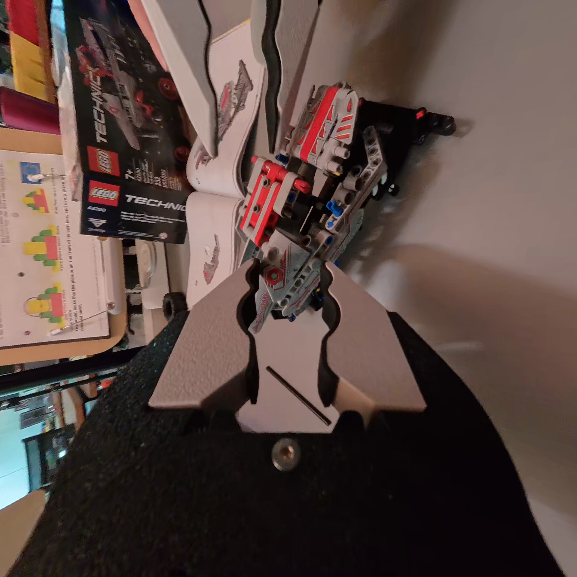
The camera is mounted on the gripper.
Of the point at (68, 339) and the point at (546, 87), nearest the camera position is the point at (546, 87).
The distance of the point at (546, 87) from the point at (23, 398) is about two hundred seven centimetres.
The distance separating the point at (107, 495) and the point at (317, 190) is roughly sixteen centimetres.
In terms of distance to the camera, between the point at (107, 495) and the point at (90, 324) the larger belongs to the point at (90, 324).
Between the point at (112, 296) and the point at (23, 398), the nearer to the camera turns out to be the point at (112, 296).
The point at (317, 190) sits fifteen centimetres from the camera.
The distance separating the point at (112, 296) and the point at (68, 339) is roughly nine centimetres.
